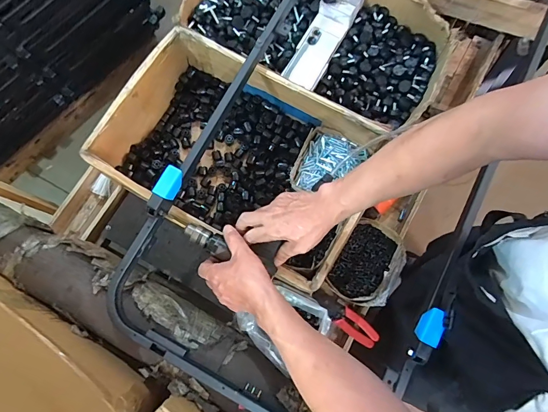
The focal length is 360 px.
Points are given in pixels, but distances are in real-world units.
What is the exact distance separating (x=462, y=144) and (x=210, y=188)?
1.818 ft

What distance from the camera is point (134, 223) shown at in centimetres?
85.7

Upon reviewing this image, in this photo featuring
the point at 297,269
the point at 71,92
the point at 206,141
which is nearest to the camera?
the point at 297,269

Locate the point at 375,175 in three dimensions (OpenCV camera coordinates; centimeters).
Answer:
(14.3, -4.3, 51.3)

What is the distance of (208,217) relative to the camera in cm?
81.5

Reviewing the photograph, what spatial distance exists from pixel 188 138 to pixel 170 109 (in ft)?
0.281

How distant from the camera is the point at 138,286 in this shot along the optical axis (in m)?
0.630

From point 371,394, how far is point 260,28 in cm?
83.8

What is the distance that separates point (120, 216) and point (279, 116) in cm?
43.7

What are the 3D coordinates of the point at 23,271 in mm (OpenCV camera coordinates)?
(-431, 113, 627)

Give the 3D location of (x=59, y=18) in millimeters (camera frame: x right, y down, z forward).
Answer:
(-757, -662, 1287)

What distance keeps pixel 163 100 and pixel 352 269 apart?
1.890 ft

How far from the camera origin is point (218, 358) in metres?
0.603

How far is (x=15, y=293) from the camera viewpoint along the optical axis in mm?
613

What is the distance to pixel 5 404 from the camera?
0.374 m

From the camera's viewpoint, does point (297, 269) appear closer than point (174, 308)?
No

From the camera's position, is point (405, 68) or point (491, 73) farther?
point (491, 73)

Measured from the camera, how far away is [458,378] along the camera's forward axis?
504 millimetres

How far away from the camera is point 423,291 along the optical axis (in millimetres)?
671

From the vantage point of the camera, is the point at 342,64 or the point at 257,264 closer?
the point at 257,264

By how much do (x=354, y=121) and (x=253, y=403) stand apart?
525mm

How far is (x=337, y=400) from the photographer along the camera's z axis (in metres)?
0.430

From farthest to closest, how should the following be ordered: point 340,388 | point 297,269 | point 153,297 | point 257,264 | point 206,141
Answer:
point 206,141 → point 297,269 → point 153,297 → point 257,264 → point 340,388
